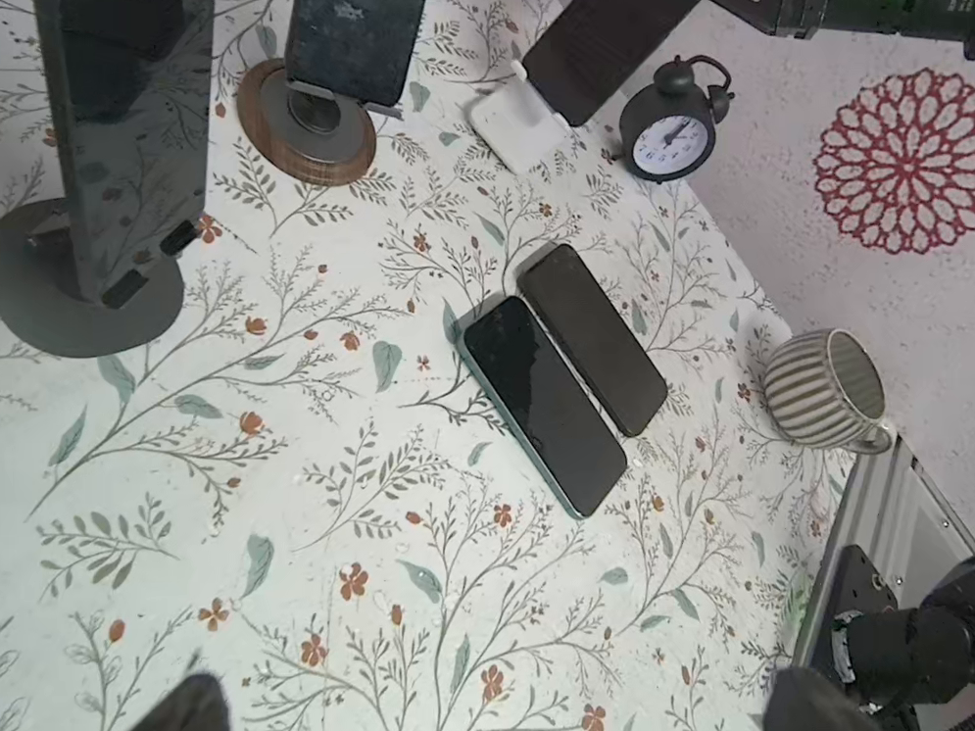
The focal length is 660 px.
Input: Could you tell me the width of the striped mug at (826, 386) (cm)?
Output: 11.0 centimetres
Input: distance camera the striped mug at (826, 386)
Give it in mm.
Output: 577 millimetres
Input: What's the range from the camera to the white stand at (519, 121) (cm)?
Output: 57.3 centimetres
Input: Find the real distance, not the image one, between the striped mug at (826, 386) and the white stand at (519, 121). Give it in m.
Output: 0.346 metres
